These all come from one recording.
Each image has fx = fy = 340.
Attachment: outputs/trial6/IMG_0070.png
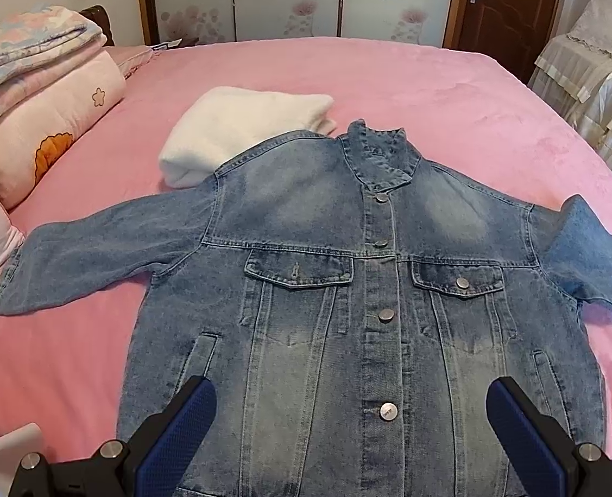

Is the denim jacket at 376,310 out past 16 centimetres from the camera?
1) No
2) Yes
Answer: 2) Yes
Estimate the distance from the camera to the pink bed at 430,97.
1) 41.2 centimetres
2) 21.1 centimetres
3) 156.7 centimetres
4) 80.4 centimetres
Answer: 4) 80.4 centimetres
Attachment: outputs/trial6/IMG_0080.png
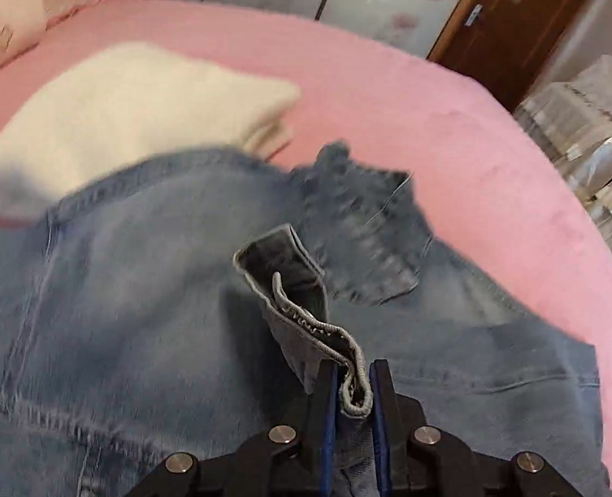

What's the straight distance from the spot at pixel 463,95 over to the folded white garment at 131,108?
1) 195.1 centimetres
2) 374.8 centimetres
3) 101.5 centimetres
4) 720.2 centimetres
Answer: 3) 101.5 centimetres
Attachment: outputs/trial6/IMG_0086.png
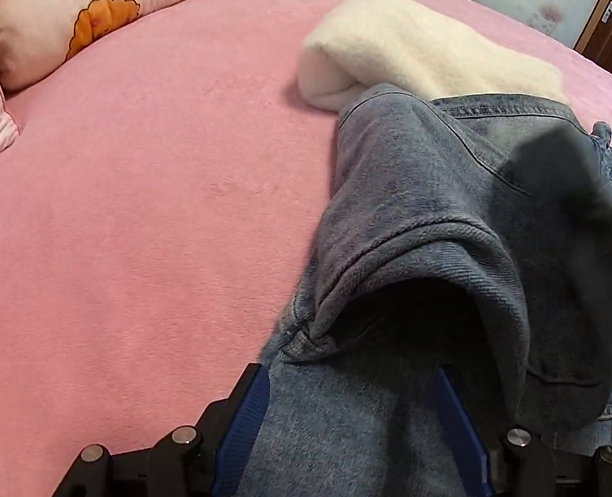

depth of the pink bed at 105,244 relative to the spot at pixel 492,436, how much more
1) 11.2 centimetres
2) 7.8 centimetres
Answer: 1) 11.2 centimetres
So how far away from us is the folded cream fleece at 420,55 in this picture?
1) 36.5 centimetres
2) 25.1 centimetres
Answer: 2) 25.1 centimetres
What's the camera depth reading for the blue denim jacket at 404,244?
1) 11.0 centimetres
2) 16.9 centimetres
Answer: 1) 11.0 centimetres
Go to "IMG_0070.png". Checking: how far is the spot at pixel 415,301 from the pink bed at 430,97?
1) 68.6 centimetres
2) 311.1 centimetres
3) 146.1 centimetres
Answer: 1) 68.6 centimetres
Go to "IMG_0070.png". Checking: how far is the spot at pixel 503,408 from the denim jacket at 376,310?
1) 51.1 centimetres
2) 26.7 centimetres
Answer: 2) 26.7 centimetres
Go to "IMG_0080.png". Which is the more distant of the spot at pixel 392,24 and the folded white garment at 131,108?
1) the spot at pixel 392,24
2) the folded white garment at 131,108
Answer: 1) the spot at pixel 392,24
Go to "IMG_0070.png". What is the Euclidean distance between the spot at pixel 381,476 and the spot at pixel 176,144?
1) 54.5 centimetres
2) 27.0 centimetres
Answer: 1) 54.5 centimetres
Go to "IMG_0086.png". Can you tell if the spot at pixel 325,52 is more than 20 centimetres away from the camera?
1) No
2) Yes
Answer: 2) Yes
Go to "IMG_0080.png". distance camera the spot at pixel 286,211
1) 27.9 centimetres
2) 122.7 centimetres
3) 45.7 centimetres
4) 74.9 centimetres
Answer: 1) 27.9 centimetres
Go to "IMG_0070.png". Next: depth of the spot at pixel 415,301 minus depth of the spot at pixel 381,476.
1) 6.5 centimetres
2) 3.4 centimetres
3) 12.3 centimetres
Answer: 3) 12.3 centimetres
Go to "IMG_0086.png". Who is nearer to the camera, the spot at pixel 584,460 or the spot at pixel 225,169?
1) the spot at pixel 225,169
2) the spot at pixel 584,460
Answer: 2) the spot at pixel 584,460
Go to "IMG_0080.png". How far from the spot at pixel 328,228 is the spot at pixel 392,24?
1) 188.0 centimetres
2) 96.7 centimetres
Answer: 1) 188.0 centimetres
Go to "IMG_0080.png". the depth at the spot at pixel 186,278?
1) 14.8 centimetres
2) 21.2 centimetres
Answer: 2) 21.2 centimetres
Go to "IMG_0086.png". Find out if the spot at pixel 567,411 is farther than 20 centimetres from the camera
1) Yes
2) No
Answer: 2) No
